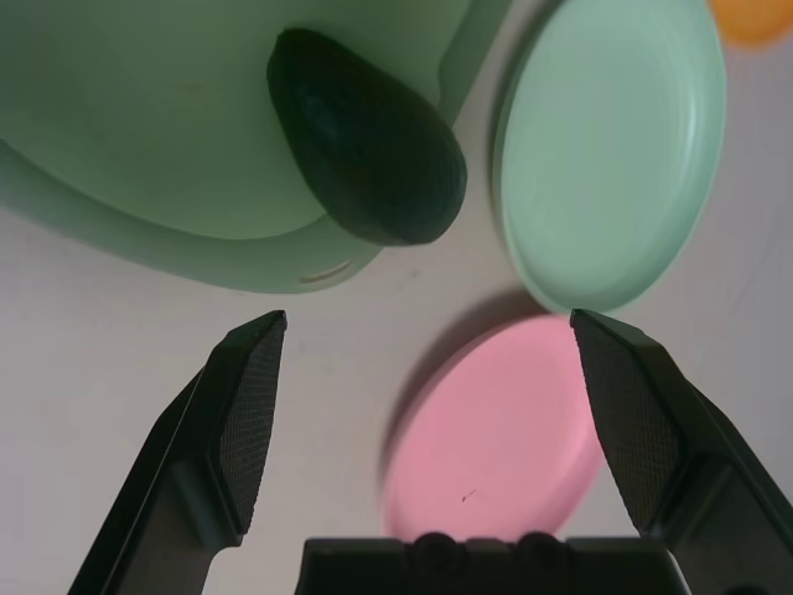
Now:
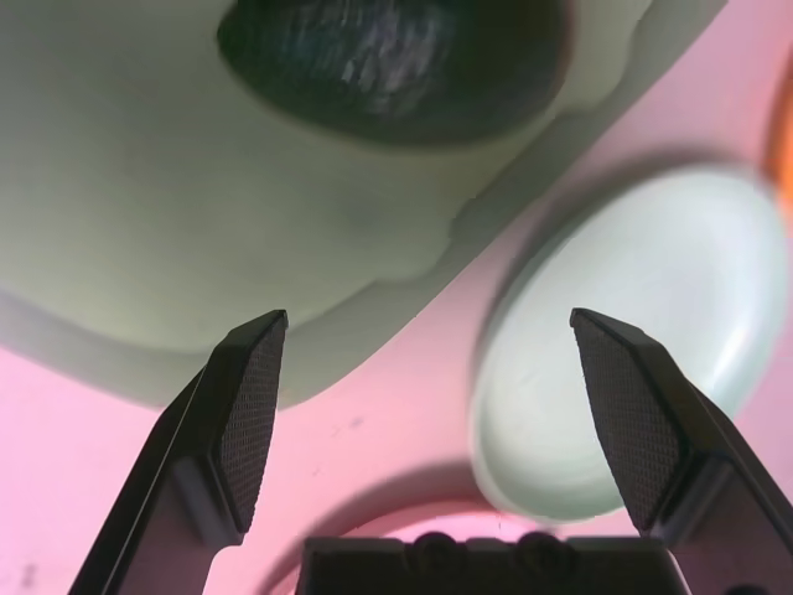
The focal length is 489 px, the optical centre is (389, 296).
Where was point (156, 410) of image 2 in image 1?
[260, 306]
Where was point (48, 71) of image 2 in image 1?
[115, 30]
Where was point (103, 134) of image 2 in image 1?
[166, 74]
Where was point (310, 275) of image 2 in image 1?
hidden
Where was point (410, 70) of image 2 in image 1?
out of view
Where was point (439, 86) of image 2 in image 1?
out of view
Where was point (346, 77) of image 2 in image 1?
out of view
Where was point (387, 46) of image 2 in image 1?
out of view
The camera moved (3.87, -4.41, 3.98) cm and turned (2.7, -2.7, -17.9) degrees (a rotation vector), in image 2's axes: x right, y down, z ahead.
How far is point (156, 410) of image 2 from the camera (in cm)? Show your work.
In image 1: (260, 306)
Lens distortion: small
Corrected for the turn = (260, 306) rotated by (-2.7, 2.7, 17.9) degrees = (284, 292)
Parallax in x = 284 - 156 = 128 px
Pixels from centre = 284 - 389 = -105 px
Depth = (focal length × move right - pixels from centre × move ahead) / parallax = (489 × 3.87 - (-105) × 3.98) / 128 = (1892.43 - (-417.9)) / 128 = 2310.33 / 128 = 18.0 cm
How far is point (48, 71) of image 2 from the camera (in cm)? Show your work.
In image 1: (115, 30)
Lens distortion: small
Corrected for the turn = (115, 30) rotated by (-2.7, 2.7, 17.9) degrees = (237, 0)
Parallax in x = 237 - 48 = 189 px
Pixels from centre = 237 - 389 = -152 px
Depth = (focal length × move right - pixels from centre × move ahead) / parallax = (489 × 3.87 - (-152) × 3.98) / 189 = (1892.43 - (-604.96)) / 189 = 2497.39 / 189 = 13.2 cm
